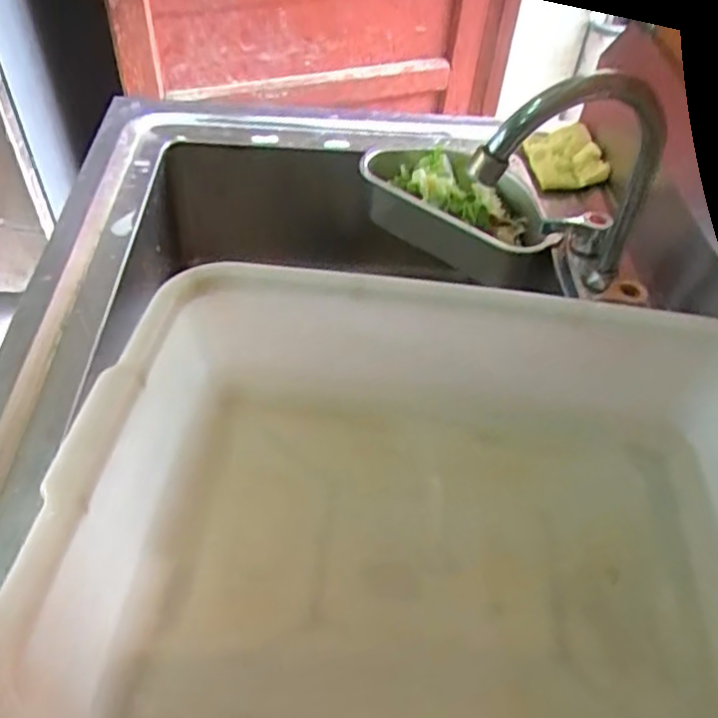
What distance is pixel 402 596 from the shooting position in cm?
39.2

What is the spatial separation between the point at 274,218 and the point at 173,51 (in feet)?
1.797

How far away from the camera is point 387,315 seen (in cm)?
45.0

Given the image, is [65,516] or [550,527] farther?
[550,527]

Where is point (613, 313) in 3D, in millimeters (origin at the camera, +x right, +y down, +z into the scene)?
(169, -30, 428)

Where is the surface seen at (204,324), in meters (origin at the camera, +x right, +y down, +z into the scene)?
(-0.104, -0.023, 0.438)

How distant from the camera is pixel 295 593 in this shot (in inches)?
15.44

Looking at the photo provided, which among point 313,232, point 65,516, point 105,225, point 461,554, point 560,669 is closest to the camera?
point 65,516

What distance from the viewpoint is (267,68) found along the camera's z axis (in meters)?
1.350

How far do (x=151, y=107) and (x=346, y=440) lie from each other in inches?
20.16

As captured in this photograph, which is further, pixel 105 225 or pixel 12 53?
pixel 12 53

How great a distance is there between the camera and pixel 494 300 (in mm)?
436

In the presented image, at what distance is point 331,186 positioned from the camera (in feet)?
2.503

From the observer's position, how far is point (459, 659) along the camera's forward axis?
372 mm

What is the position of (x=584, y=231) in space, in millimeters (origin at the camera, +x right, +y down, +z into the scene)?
(206, -116, 588)

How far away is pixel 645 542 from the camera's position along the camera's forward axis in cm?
41.4

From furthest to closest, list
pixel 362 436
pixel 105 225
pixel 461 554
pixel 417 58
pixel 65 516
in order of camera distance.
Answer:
pixel 417 58 > pixel 105 225 > pixel 362 436 > pixel 461 554 > pixel 65 516

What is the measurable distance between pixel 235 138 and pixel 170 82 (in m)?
0.649

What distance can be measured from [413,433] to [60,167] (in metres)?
1.104

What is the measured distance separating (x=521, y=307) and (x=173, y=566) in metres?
0.277

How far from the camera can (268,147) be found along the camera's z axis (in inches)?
28.51

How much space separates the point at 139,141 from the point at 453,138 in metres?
0.346

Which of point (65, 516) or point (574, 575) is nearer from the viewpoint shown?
point (65, 516)
